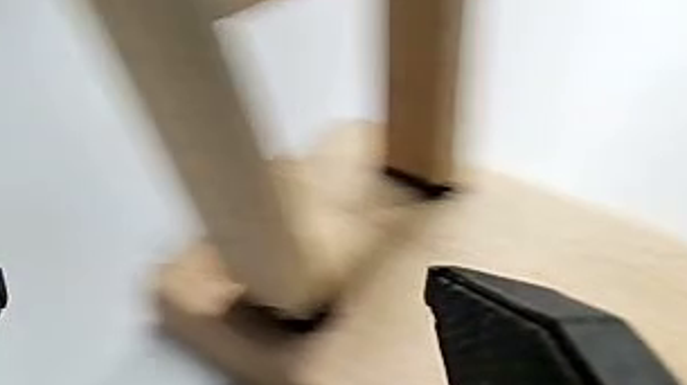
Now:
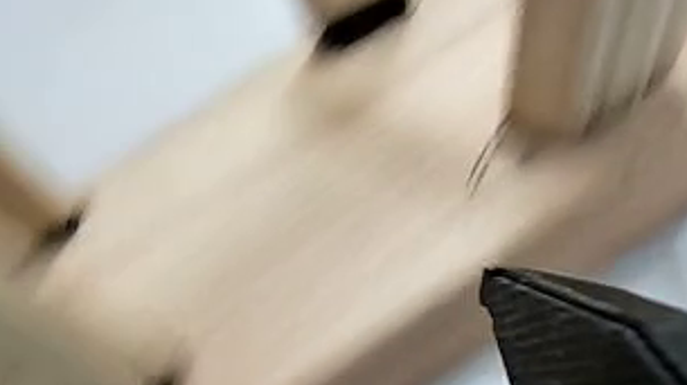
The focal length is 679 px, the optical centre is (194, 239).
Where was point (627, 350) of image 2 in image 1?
on the gripper
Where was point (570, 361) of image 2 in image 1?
on the gripper
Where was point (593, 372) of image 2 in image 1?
on the gripper
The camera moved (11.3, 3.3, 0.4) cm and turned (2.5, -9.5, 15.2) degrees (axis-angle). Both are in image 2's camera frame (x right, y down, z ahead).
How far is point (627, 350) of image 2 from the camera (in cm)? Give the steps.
Same point in image 1: it moves with the camera, so can't triangulate
Depth by eye ≈ 6.8 cm
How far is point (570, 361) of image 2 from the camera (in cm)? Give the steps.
Same point in image 1: it moves with the camera, so can't triangulate
Depth by eye ≈ 7.8 cm
